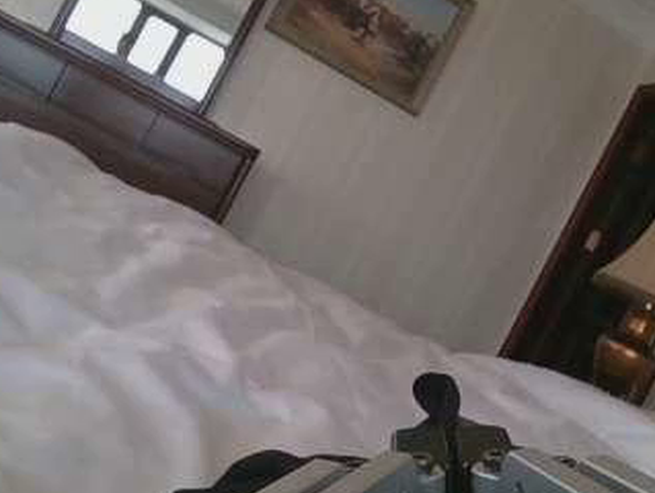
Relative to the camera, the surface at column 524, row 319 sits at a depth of 3882 mm.
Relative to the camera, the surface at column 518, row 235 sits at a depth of 3924 mm.
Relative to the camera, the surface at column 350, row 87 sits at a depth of 3668 mm.
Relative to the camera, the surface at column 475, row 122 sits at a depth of 3812 mm.
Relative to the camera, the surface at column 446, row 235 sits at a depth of 3849 mm.
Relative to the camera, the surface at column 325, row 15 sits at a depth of 3599 mm.
